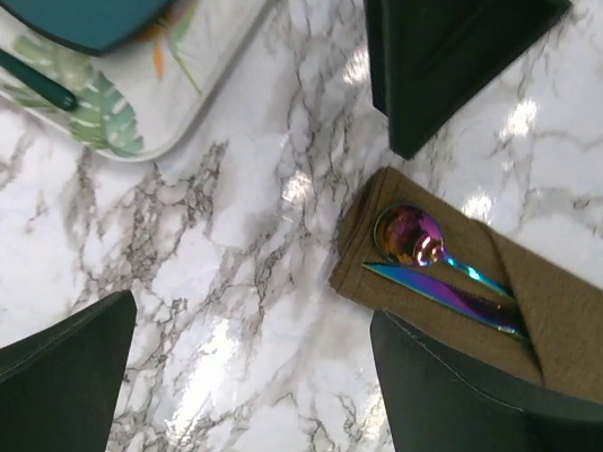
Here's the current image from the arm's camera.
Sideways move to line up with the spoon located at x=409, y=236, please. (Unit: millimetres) 103 mm right
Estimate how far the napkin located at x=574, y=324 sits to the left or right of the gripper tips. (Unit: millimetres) 211 mm right
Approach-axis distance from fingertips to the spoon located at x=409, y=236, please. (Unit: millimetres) 122 mm
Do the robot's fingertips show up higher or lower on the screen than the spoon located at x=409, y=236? lower
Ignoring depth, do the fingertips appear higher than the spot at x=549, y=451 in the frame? yes
